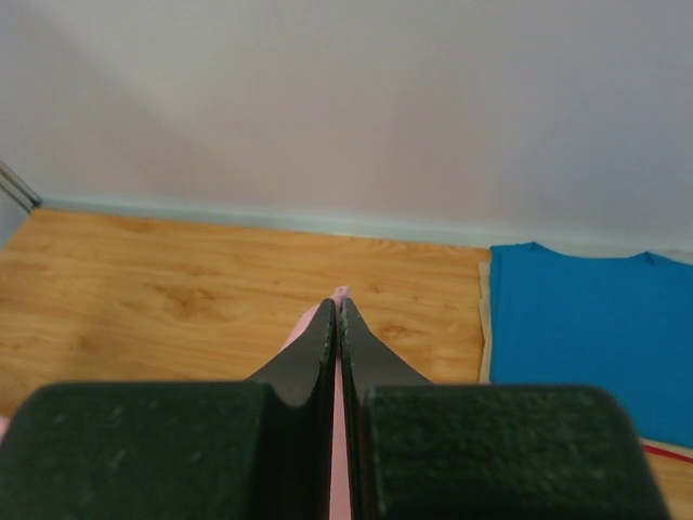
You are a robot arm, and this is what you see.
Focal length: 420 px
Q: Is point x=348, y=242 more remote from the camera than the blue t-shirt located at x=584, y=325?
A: Yes
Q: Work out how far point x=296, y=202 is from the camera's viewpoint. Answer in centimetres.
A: 66.6
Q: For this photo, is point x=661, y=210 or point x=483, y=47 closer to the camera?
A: point x=483, y=47
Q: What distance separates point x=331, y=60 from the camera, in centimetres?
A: 45.7
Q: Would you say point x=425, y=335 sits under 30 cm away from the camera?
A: No
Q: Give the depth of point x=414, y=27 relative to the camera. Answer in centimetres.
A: 40.9
